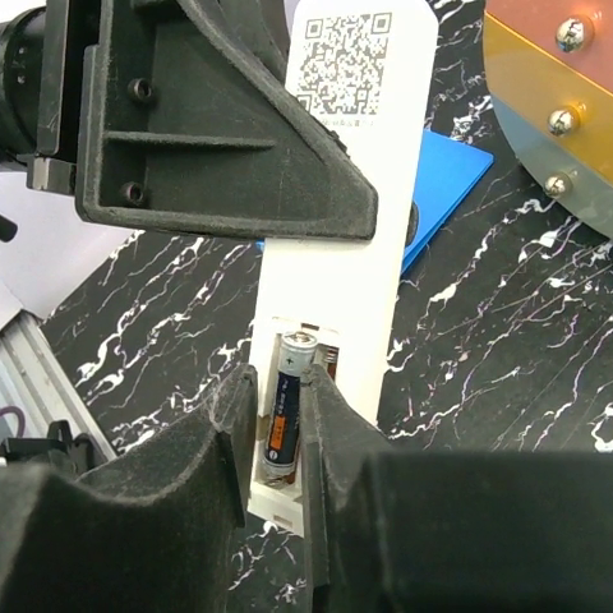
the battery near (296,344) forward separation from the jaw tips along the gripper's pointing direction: 0.6 centimeters
